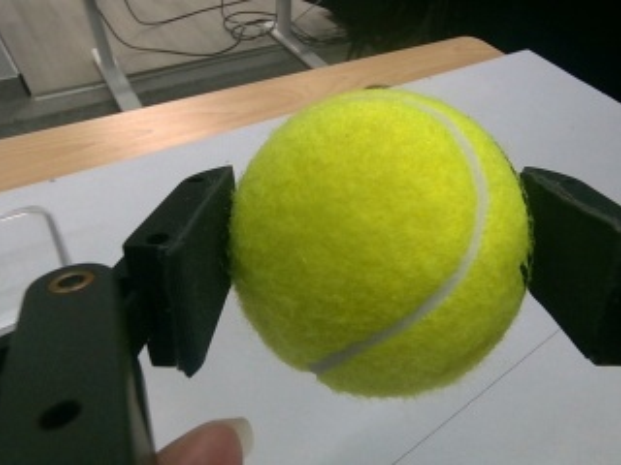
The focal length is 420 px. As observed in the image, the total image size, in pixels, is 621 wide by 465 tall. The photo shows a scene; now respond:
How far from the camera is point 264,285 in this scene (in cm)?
8.9

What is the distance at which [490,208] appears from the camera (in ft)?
0.264

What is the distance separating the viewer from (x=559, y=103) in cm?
47.7

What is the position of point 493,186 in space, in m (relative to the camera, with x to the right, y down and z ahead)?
(0.038, -0.009, 0.083)

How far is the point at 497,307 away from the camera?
0.080 meters

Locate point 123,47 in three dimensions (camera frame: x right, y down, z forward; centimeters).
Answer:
(-78.3, -78.1, 183.1)

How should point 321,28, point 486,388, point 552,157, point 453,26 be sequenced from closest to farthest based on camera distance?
1. point 486,388
2. point 552,157
3. point 453,26
4. point 321,28

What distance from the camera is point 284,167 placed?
8.8 cm

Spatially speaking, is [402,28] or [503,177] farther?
[402,28]

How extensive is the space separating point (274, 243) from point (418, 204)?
0.030m

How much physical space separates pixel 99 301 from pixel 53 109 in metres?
1.724

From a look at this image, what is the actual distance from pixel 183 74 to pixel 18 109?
572mm

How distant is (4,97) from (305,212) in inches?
72.08

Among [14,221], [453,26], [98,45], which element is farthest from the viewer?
[98,45]

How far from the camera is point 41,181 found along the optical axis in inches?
14.56

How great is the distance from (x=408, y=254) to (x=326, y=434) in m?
0.175

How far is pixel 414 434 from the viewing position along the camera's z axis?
22.1 centimetres

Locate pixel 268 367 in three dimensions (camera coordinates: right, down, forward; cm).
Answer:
(-2.3, 7.7, 24.4)

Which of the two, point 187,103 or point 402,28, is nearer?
point 187,103

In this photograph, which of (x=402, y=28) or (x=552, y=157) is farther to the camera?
(x=402, y=28)

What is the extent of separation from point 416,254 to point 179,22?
229.1 cm

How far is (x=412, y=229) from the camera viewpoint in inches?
3.04

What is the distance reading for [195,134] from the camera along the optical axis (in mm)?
424
